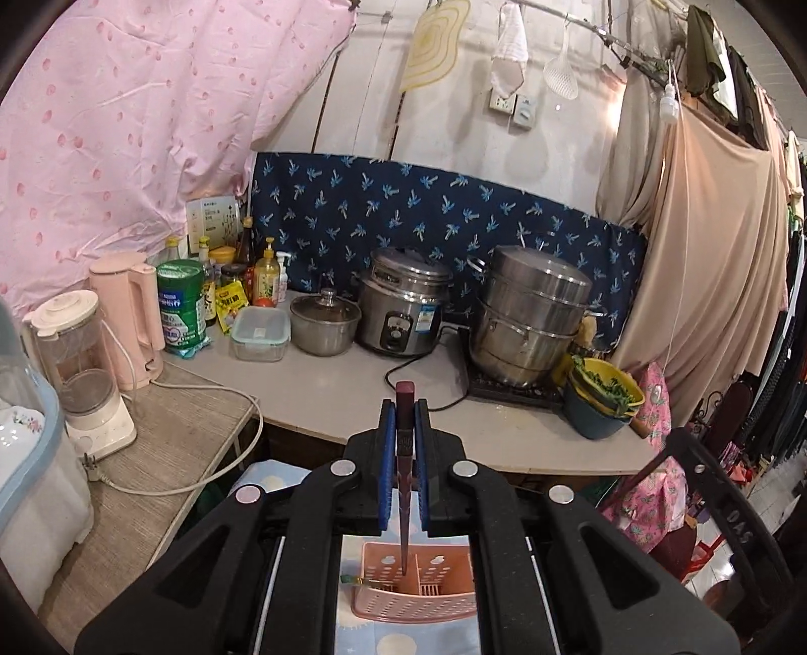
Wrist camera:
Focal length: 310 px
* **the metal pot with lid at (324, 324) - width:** 17.3 cm
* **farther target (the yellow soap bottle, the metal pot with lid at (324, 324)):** the yellow soap bottle
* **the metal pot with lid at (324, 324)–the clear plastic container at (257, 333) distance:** 16.5 cm
